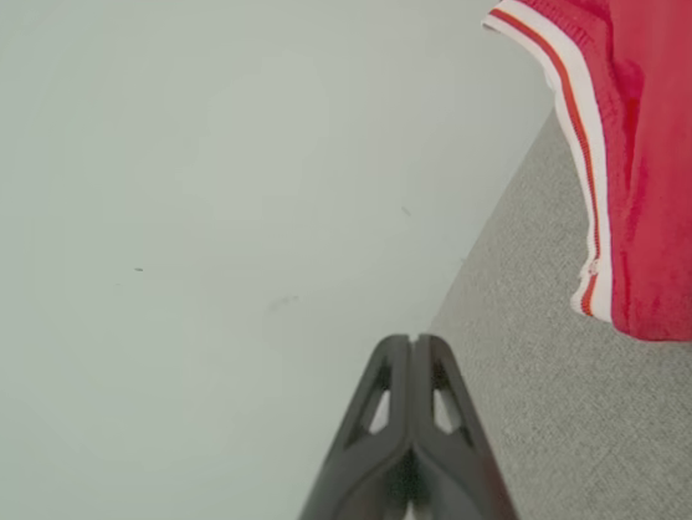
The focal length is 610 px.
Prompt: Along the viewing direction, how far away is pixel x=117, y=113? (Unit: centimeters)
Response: 38.0 cm

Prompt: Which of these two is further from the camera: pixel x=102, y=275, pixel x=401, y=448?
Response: pixel x=102, y=275

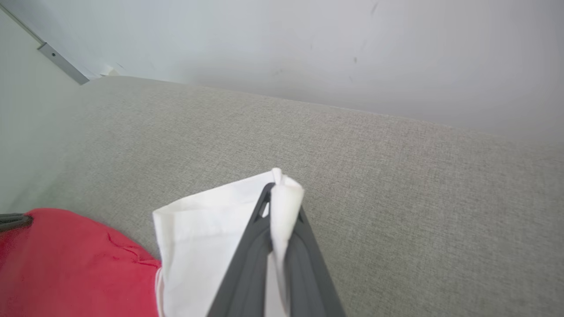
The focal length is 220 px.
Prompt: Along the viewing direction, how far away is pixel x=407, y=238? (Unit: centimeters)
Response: 16.5 cm

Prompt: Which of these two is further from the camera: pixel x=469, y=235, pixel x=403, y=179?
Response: pixel x=403, y=179

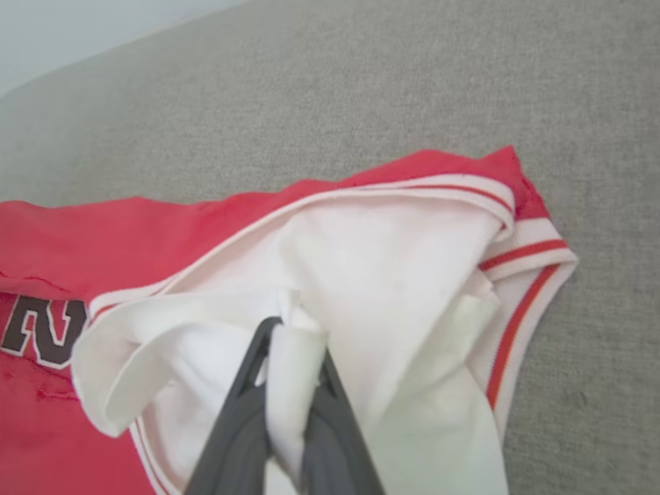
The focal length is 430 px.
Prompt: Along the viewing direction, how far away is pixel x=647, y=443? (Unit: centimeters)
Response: 11.9 cm

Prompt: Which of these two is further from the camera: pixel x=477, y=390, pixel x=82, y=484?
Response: pixel x=82, y=484

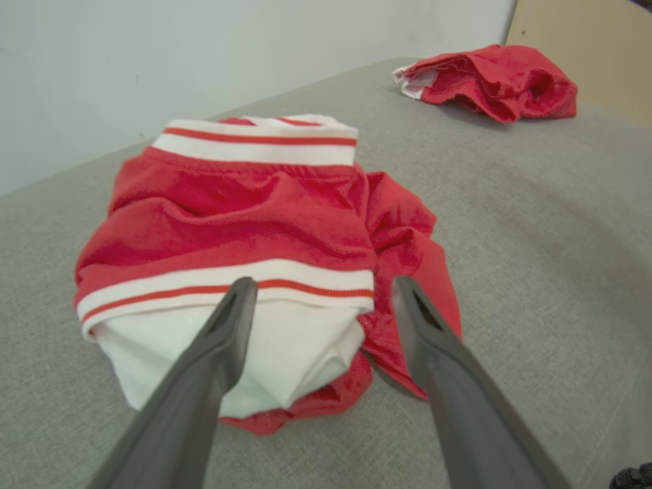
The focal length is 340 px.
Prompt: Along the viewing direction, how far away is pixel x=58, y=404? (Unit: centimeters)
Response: 16.6 cm

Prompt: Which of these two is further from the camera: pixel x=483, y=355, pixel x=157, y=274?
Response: pixel x=483, y=355

